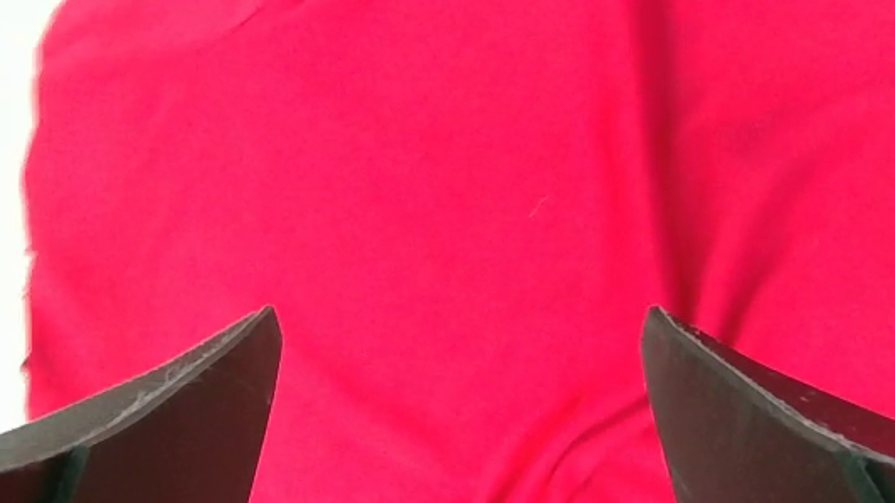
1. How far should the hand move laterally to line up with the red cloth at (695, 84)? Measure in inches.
right: 3.7
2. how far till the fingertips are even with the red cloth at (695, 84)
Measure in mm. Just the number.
131
